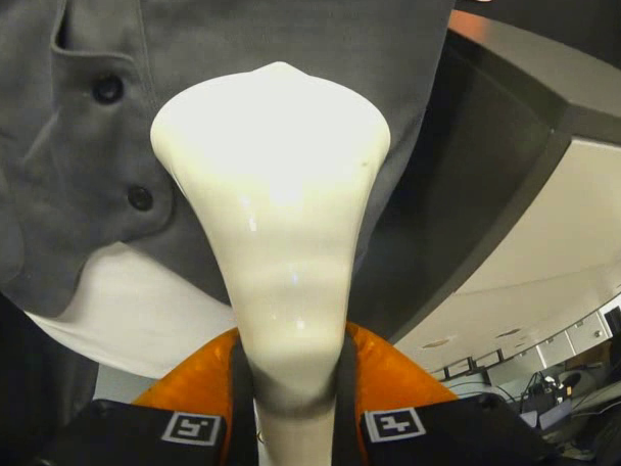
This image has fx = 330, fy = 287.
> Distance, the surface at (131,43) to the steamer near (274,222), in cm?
My estimate is 10.9 centimetres.
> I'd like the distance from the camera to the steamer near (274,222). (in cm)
That's 11.2 centimetres.
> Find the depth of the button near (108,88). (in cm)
It's about 11.9 centimetres away.
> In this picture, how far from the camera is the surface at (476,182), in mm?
Maybe 161 millimetres.
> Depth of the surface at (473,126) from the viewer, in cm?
Looks like 15.4 centimetres.
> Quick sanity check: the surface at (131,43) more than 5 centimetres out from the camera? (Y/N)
Y
